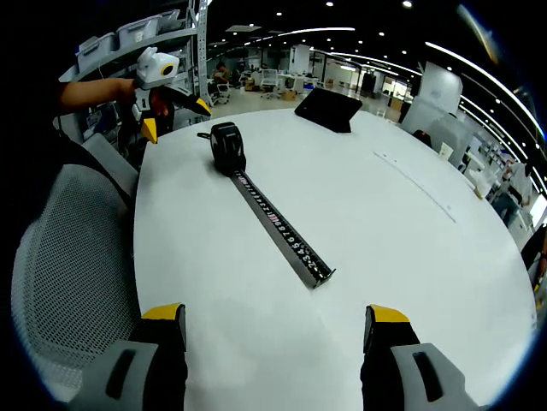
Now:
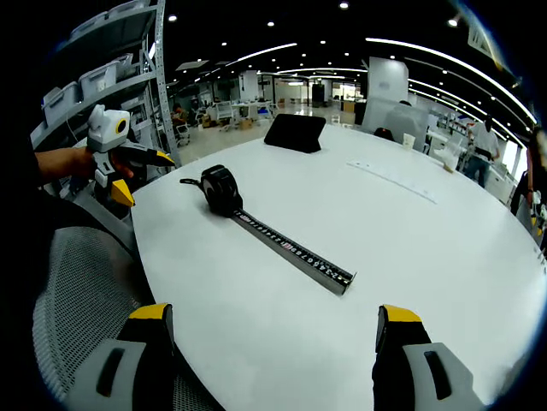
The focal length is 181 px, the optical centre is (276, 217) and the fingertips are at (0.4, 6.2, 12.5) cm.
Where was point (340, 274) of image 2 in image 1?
[318, 265]
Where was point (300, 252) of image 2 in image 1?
[284, 227]
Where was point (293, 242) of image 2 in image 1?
[280, 215]
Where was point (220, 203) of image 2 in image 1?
[223, 160]
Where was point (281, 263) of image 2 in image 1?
[262, 235]
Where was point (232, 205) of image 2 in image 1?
[235, 164]
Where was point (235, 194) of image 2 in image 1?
[239, 154]
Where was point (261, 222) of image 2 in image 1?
[256, 187]
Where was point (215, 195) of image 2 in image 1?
[219, 152]
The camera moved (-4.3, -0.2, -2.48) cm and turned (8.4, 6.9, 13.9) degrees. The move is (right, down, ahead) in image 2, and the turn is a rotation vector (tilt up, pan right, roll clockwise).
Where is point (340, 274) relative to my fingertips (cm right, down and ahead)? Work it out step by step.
Match in image 1: (318, 265)
Lens distortion: too large to triangulate
Estimated depth ~ 21.2 cm
Right of the camera ~ 8.2 cm
Down from the camera ~ 7.2 cm
From the fingertips = (right, down, depth) - fingertips = (8.2, 7.2, 21.2) - (0.4, 6.2, 12.5) = (7.8, 1.0, 8.7) cm
If I closed now, would that point be between the fingertips? no
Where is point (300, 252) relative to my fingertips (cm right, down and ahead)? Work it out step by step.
Match in image 1: (284, 227)
Lens distortion: small
Without the rotation = (284, 227) rotated by (-8.4, -6.9, -13.9) degrees = (268, 254)
Parallax in x = 268 - 300 = -32 px
Pixels from centre = 268 - 276 = -8 px
Depth = (focal length * move right - pixels from centre * move ahead) / parallax = (181 * (-4.3) - (-8) * (-2.48)) / (-32) = (-778.3 - 19.84) / (-32) = -798.14 / (-32) = 24.9 cm
Right of the camera = (x - centre x) * depth / focal length = (300 - 276) * 24.9 / 181 = 3.3 cm
Down from the camera = (y - centre y) * depth / focal length = (252 - 217) * 24.9 / 181 = 4.8 cm
From the fingertips = (right, down, depth) - fingertips = (3.3, 4.8, 24.9) - (0.4, 6.2, 12.5) = (2.9, -1.4, 12.4) cm
If I closed now, would that point be between the fingertips? no
